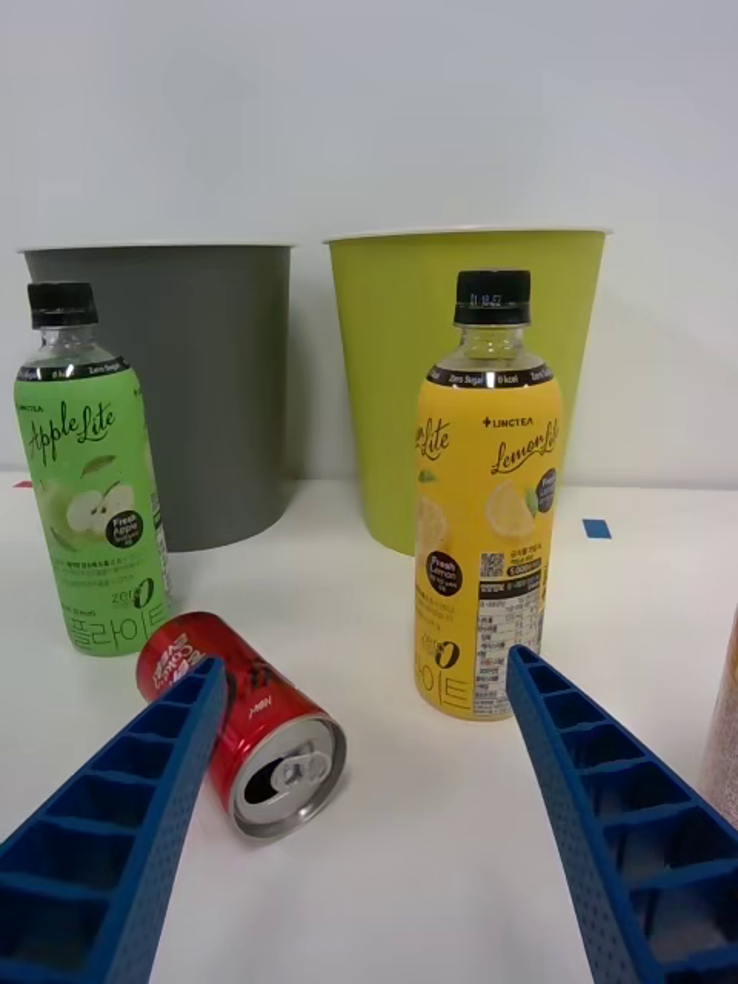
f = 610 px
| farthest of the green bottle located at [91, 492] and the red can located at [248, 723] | the green bottle |
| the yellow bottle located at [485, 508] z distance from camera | 25.2 centimetres |
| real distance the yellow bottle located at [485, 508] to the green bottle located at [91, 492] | 19.7 centimetres |
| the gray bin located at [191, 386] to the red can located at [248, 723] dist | 27.4 centimetres |
